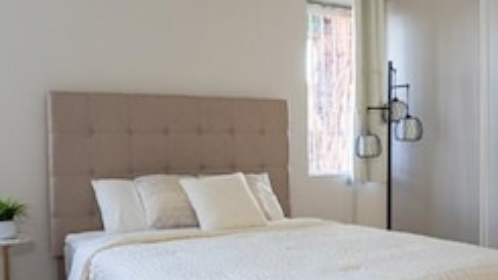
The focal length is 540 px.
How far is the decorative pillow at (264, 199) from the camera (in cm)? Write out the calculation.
Edges: (255, 173), (276, 221)
Physical size ≈ 33.2 cm
Size in the image = √((276 - 255)² + (221 - 173)²) = 52 px
Distance from the camera = focal length · physical size / size in the image = 540 · 33.2 / 52 = 344.8 cm
